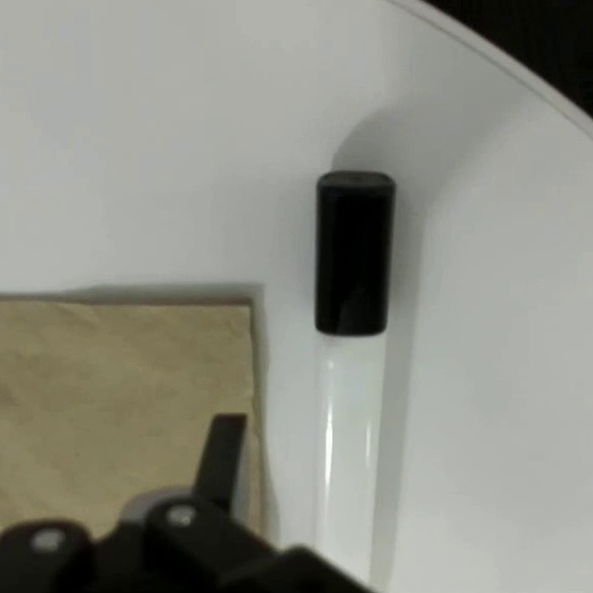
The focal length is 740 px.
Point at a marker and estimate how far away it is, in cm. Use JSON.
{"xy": [357, 192], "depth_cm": 16.1}
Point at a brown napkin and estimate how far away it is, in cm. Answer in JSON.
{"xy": [51, 399], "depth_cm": 20.2}
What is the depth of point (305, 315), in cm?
19.0
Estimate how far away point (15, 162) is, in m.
0.175
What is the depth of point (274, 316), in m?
0.190
